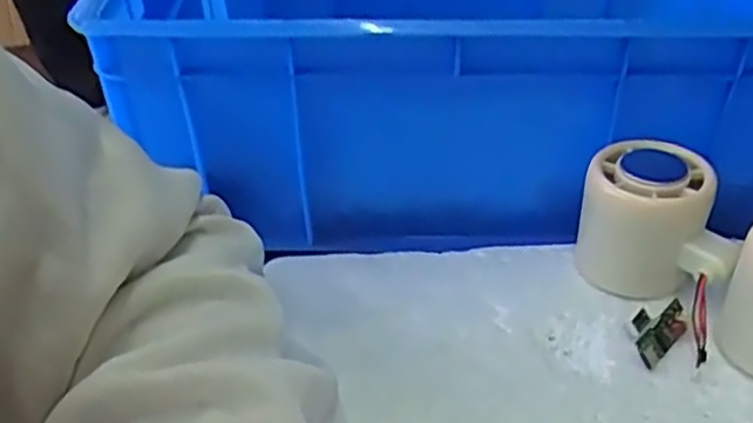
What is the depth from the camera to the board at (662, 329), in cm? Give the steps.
Edge pixels: (639, 309), (656, 364)
Real size across the line of sight ~ 2.5 cm
Apparent size = sqrt((656 - 639)**2 + (364 - 309)**2) = 58 px
Focal length ~ 780 px
Depth = focal length * real size / apparent size = 780 * 2.5 / 58 = 33.6 cm
